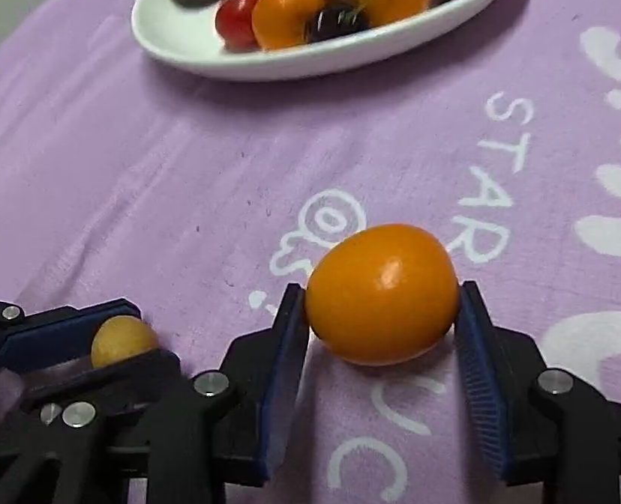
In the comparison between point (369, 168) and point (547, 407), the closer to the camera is point (547, 407).
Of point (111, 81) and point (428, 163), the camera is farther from point (111, 81).
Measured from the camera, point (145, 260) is 18.8cm away.
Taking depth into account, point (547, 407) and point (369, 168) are 12.6cm apart.
